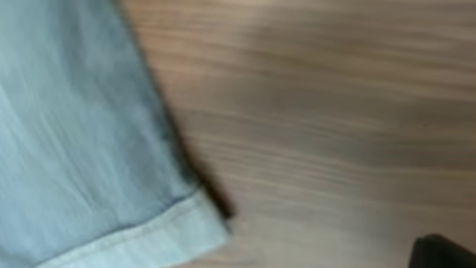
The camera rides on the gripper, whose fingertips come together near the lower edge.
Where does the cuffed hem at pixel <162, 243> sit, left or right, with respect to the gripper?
left
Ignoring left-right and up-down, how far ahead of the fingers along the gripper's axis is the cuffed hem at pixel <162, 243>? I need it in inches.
6.0 in
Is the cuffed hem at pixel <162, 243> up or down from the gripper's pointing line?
down
